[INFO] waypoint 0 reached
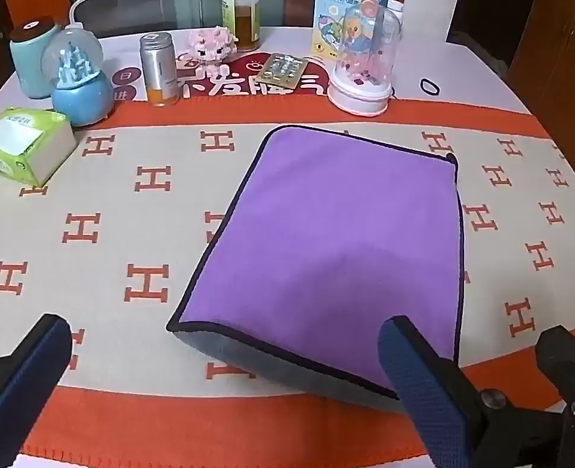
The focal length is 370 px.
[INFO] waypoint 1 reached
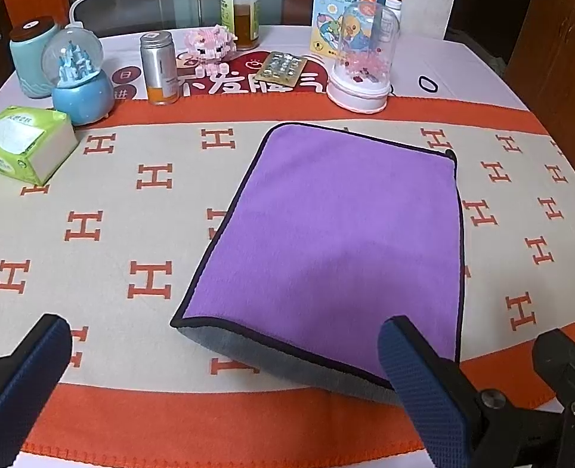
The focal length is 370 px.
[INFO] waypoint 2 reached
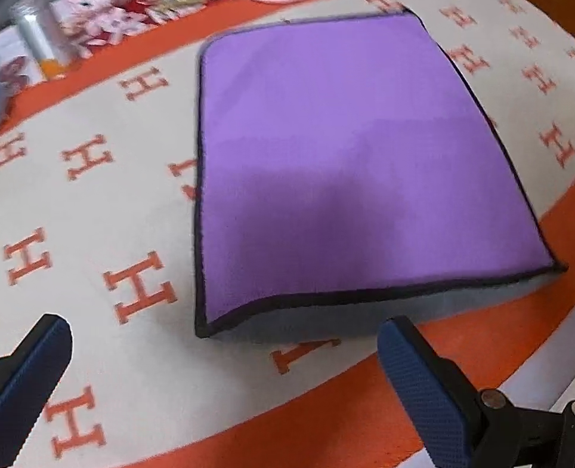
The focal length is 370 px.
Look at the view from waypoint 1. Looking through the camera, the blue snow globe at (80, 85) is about 44.7 cm away.
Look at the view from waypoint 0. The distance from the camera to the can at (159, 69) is 48.4 cm.
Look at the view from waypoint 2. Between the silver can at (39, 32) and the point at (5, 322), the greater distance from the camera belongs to the silver can at (39, 32).
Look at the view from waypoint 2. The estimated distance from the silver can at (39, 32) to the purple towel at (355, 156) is 37.7 cm.
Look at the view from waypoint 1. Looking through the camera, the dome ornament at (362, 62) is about 51.8 cm away.
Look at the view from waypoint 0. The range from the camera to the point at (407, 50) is 75.0 cm.
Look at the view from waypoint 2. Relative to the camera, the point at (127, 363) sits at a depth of 22.7 cm.
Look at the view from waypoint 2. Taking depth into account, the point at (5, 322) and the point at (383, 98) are 39.9 cm apart.
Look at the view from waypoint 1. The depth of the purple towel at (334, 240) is 41.4 cm.
